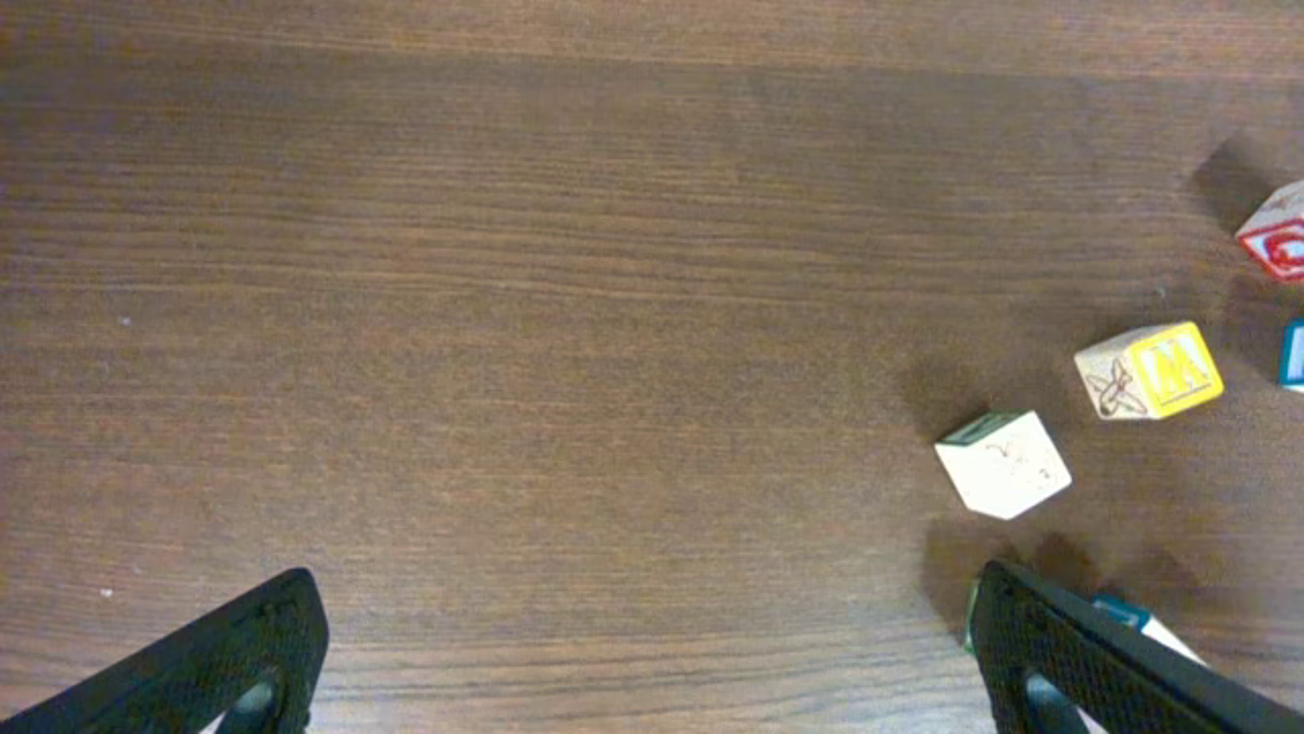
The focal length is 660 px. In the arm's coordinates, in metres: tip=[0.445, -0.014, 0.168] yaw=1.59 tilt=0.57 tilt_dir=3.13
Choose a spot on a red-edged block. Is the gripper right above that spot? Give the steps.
Red-edged block: at (1270, 235)
Where the gripper would land: (640, 498)
Error right in the picture: about 0.263 m
Error up in the picture: about 0.113 m
Picture right, in the arm's axes = (cos(yaw), sin(yaw)) = (cos(1.59), sin(1.59)) = (-0.019, 1.000)
Picture up, in the arm's axes = (-sin(yaw), cos(yaw)) = (-1.000, -0.019)
Move = error right * picture right + error up * picture up = 0.263 * (-0.019, 1.000) + 0.113 * (-1.000, -0.019) = (-0.118, 0.261) m
Goal = tip + move = (0.445, -0.014) + (-0.118, 0.261) = (0.327, 0.247) m
Distance to move = sqrt((-0.118)^2 + 0.261^2) = 0.286 m
Lined up (within 0.02 m)? 0.286 >= 0.02, so no
